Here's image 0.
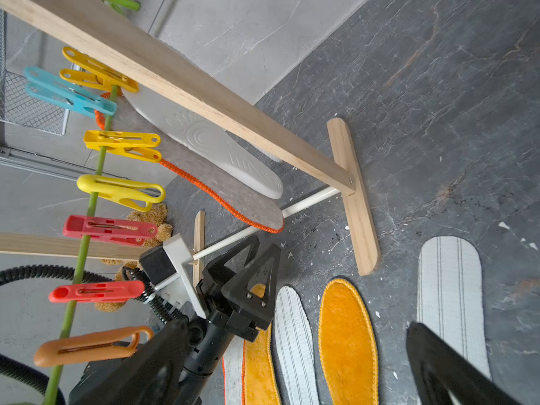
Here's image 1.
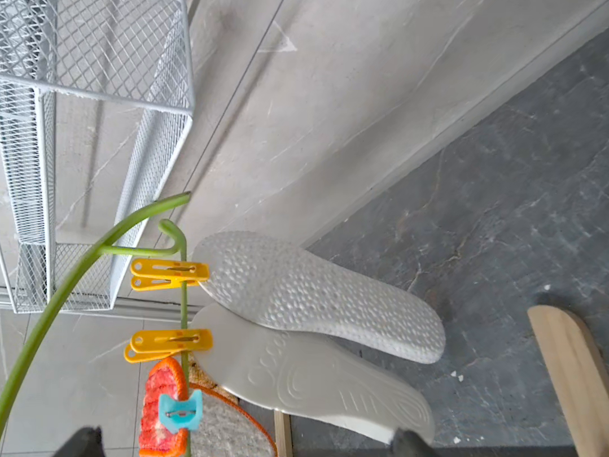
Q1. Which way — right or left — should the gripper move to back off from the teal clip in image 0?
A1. right

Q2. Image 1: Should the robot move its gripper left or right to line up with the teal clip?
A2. left

